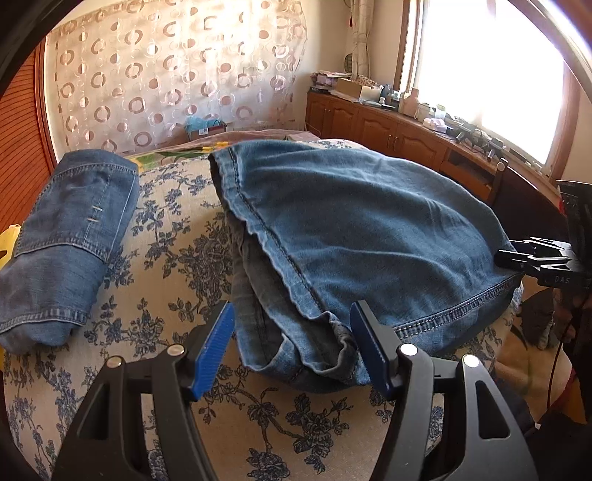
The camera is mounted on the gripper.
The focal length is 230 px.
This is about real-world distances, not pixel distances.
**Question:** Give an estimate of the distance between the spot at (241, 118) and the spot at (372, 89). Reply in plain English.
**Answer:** Roughly 115 centimetres.

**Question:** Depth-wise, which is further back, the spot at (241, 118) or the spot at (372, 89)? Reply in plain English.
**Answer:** The spot at (241, 118) is the farther one.

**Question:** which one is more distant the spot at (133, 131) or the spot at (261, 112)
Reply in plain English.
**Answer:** The spot at (261, 112) is the more distant one.

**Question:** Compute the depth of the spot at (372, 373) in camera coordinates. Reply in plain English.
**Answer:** Close to 7 centimetres.

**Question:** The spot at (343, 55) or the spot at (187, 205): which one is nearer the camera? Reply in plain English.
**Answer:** That's the spot at (187, 205).

